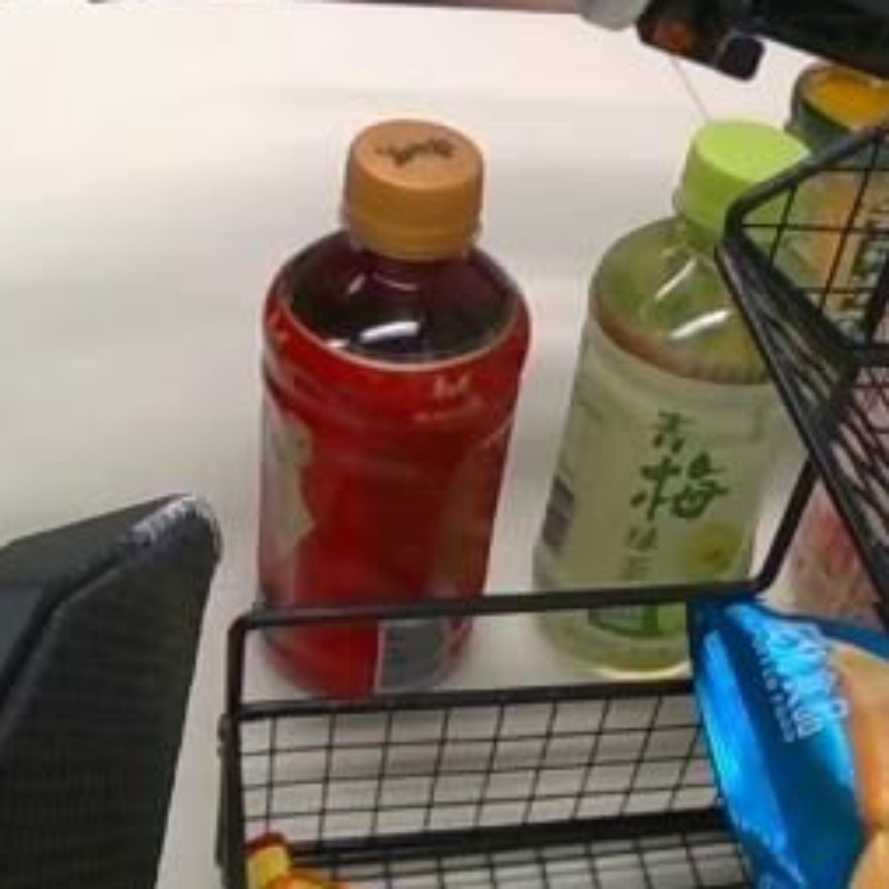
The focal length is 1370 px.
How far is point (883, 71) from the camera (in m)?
0.40
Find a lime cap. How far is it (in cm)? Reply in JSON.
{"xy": [719, 152], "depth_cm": 30.8}
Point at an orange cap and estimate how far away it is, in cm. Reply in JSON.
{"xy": [414, 169], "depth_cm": 28.2}
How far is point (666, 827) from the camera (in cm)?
34.2
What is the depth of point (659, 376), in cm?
32.1
